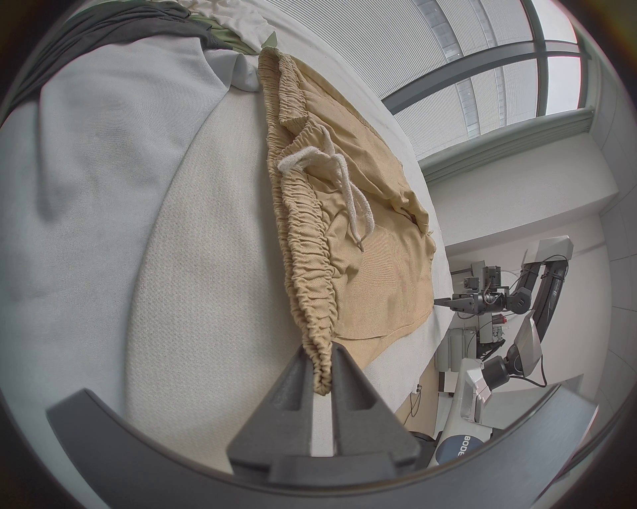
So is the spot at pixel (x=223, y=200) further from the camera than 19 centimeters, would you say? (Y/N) N.
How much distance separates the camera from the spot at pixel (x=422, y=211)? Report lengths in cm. 28.9
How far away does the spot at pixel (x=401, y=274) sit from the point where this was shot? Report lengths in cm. 24.0
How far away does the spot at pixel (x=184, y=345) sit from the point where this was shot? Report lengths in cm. 6.4
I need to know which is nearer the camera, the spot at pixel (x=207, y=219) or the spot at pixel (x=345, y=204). spot at pixel (x=207, y=219)
